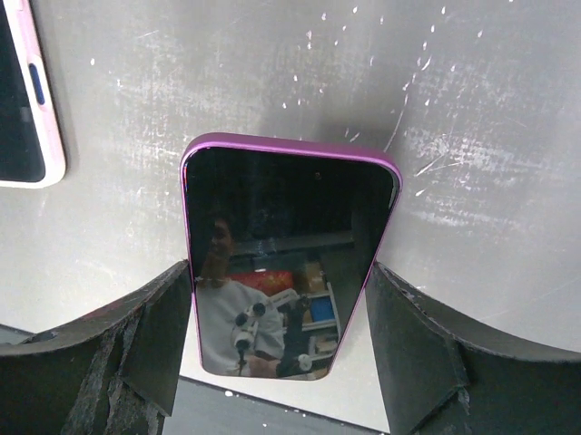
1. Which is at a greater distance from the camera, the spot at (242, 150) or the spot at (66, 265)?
spot at (66, 265)
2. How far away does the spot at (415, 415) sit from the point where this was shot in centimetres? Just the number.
9.2
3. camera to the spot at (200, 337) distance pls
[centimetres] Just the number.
16.2
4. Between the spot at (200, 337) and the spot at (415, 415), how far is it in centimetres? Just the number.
10.2
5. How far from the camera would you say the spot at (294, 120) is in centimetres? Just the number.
16.5
